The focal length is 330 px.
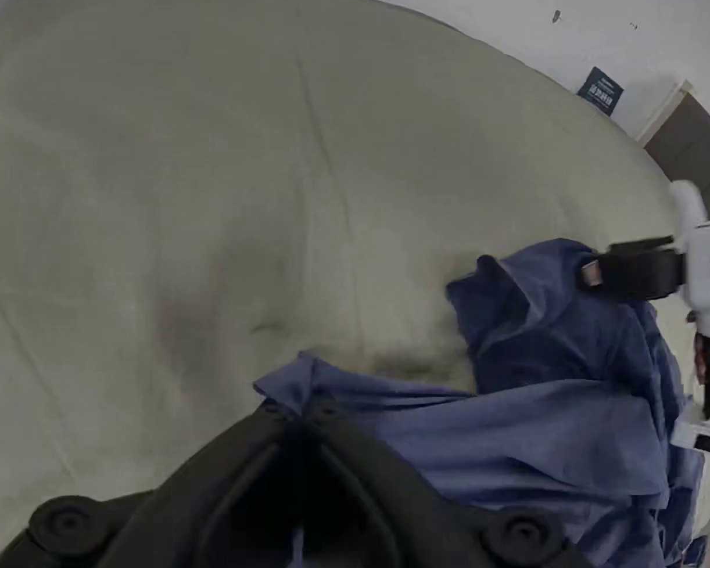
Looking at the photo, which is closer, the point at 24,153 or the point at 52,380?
the point at 52,380

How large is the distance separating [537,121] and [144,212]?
1.903 ft

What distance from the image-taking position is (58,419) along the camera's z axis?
0.11 meters

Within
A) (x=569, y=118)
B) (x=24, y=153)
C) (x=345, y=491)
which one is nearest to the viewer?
(x=345, y=491)

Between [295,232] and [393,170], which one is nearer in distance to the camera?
[295,232]

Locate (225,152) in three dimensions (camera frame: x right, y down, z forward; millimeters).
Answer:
(-93, -97, 215)

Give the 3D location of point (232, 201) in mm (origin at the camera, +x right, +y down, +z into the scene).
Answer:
(-79, -53, 199)

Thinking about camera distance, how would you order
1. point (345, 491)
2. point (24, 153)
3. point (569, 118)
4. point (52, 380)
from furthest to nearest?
point (569, 118) → point (24, 153) → point (52, 380) → point (345, 491)

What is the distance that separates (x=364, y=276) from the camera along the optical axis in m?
0.21

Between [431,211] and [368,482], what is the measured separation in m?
0.22

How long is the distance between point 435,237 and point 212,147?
180mm

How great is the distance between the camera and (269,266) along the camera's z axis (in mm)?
188

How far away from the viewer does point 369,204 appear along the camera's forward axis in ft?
0.77

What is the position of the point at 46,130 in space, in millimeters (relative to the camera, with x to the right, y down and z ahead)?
(-256, -127, 170)

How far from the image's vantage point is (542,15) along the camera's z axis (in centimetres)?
62.4

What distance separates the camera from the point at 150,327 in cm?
14.9

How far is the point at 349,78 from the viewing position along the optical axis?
0.32m

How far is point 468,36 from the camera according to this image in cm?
64.6

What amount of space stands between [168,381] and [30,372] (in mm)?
83

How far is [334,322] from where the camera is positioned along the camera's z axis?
188 mm

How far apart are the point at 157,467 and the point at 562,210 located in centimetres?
44.1

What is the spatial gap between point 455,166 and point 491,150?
86 millimetres

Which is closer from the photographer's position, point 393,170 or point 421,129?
point 393,170
